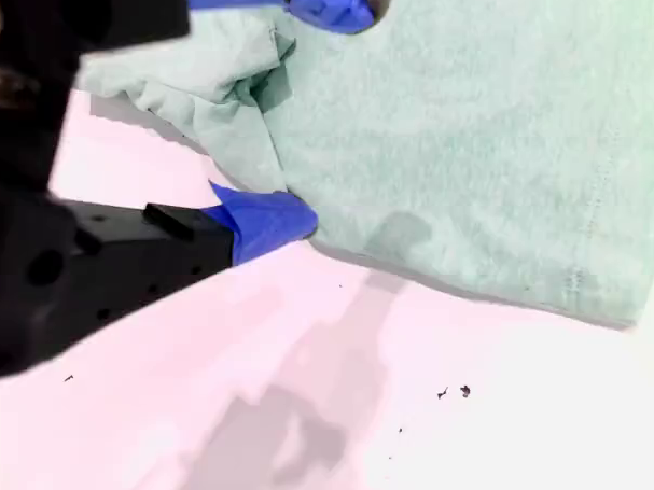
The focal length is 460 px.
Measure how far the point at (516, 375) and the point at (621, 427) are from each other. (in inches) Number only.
1.0
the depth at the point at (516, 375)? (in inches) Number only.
5.1
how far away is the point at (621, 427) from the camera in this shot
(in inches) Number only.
4.6
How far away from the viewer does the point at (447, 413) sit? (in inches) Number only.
5.3
